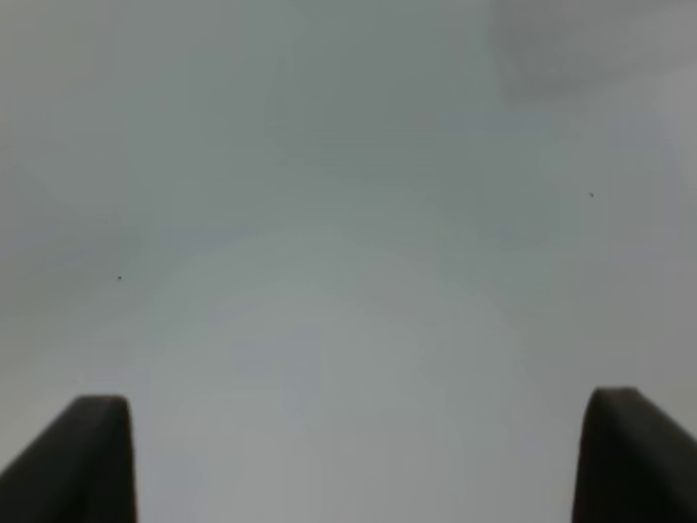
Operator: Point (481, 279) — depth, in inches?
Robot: ~15.6 in.
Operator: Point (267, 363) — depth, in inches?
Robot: ~14.6 in.
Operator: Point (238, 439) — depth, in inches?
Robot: ~14.0 in.
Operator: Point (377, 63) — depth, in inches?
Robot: ~17.9 in.
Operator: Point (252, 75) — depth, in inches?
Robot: ~17.6 in.
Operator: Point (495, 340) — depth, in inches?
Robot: ~15.1 in.
